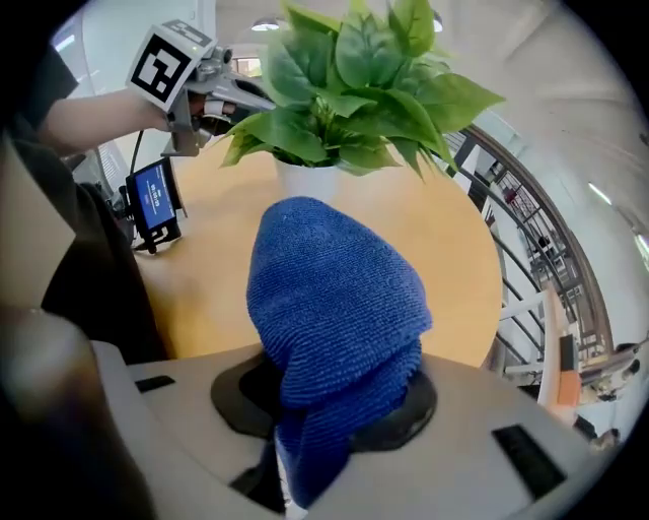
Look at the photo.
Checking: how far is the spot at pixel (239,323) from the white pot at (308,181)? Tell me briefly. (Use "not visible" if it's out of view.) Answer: Somewhere around 20.8cm.
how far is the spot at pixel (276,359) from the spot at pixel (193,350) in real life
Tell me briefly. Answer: That's roughly 18.9cm.
